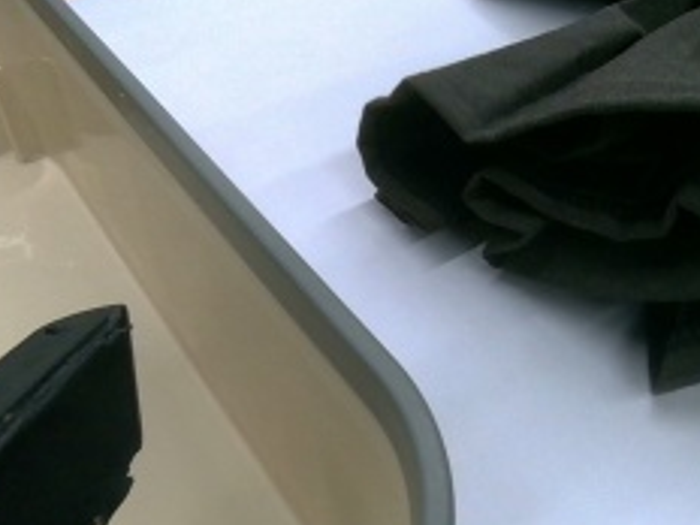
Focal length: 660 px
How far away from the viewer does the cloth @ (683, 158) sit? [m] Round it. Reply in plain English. Measured from the camera, the cloth @ (683, 158) is 0.18 m away.
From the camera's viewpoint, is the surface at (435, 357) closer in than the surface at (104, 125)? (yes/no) No
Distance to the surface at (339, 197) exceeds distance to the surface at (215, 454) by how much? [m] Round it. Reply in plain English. The difference in camera distance, the surface at (339, 197) minus the surface at (215, 454), is 0.08 m.
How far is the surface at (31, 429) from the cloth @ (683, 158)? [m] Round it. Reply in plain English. The vector from the surface at (31, 429) to the cloth @ (683, 158) has a length of 0.18 m.
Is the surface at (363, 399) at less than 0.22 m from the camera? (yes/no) Yes
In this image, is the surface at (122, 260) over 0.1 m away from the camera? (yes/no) Yes
